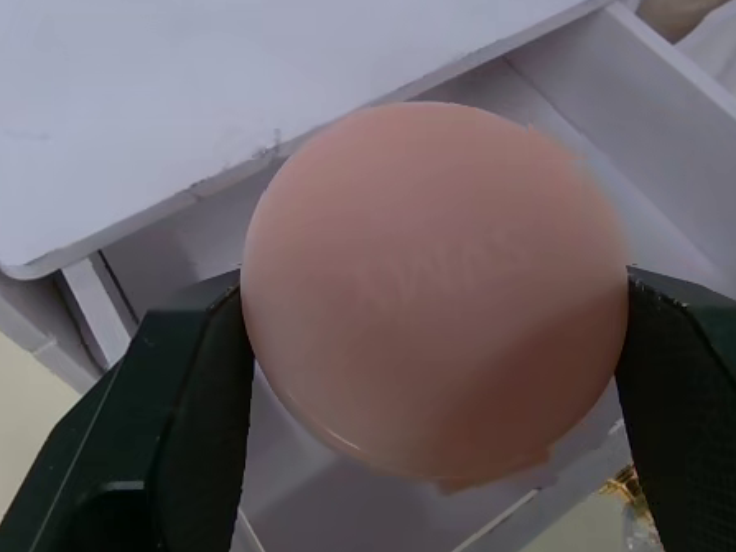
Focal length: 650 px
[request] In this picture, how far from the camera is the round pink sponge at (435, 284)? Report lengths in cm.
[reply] 8.9
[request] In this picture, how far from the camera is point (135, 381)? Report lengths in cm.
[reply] 6.9
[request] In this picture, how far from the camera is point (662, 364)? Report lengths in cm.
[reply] 8.3
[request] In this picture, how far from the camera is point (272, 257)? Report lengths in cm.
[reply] 9.1
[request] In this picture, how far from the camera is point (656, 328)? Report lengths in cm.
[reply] 8.5
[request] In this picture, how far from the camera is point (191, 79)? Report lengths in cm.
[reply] 13.4
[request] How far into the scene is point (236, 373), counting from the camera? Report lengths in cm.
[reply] 9.1
